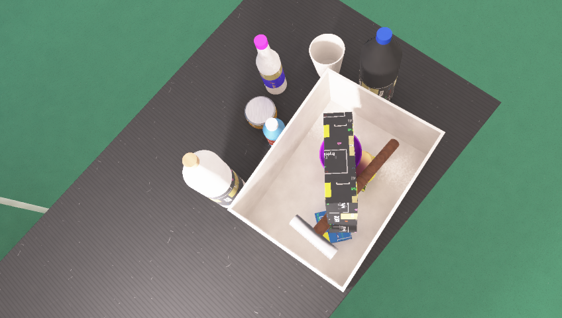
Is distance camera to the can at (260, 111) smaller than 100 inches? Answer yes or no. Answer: yes
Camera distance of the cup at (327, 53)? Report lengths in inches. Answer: 45.5
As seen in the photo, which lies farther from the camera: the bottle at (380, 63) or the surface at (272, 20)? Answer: surface at (272, 20)
